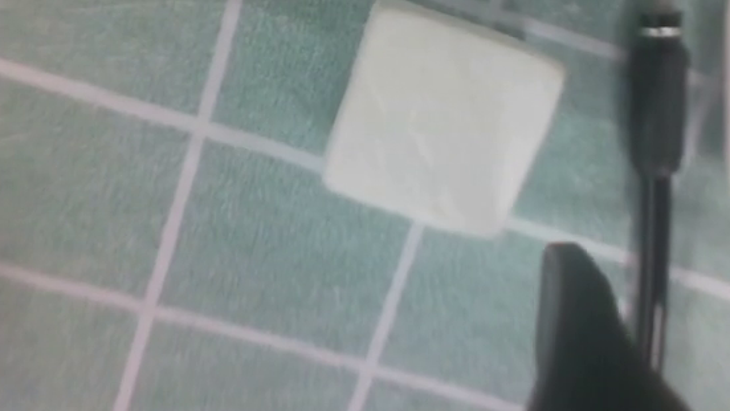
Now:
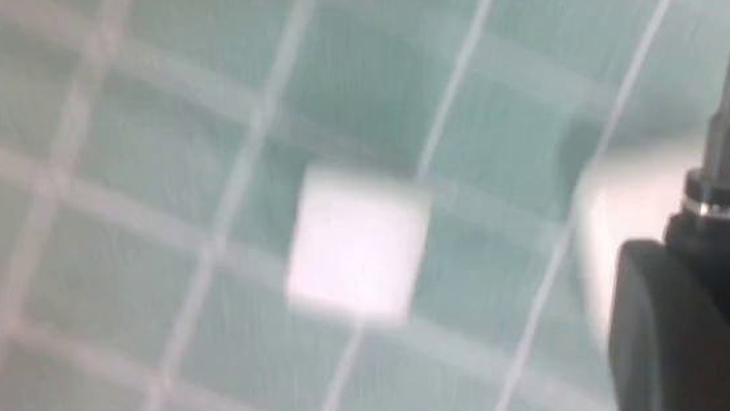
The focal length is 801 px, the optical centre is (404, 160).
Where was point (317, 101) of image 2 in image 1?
out of view
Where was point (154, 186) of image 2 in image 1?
out of view
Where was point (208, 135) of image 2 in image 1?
out of view
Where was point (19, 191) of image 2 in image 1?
out of view
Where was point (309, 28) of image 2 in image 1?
out of view
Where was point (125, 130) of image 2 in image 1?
out of view
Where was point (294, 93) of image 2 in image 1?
out of view
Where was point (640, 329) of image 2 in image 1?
on the gripper
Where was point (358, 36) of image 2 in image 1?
out of view
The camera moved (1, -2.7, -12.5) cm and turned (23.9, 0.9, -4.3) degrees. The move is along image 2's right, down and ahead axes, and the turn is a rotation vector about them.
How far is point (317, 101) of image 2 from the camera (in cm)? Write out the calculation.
In image 1: out of view, so can't triangulate
Estimated depth ≈ 31.6 cm
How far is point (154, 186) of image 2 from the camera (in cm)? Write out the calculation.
In image 1: out of view, so can't triangulate
Estimated depth ≈ 32.4 cm
